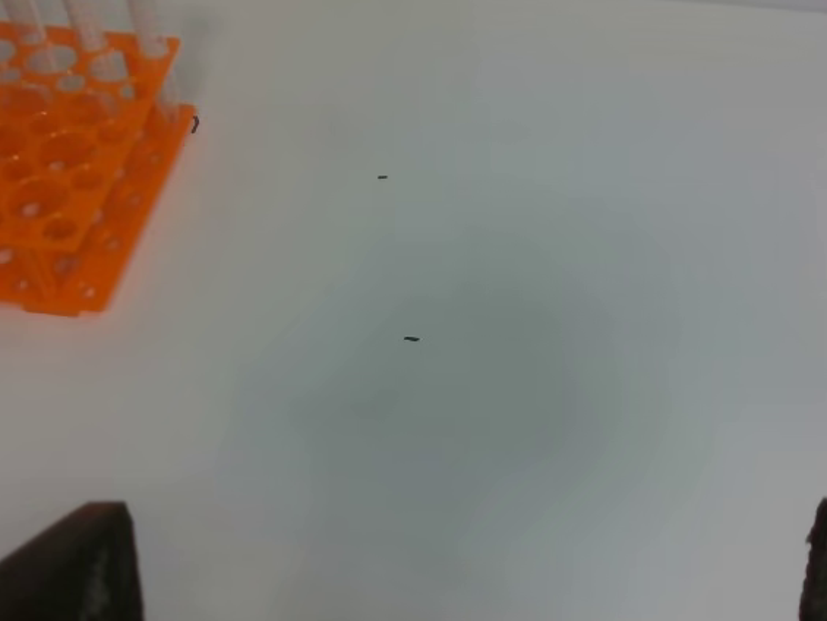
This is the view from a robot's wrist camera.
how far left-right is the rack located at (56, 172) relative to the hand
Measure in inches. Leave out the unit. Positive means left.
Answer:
7.8
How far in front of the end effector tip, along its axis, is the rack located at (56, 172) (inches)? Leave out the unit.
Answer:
14.0
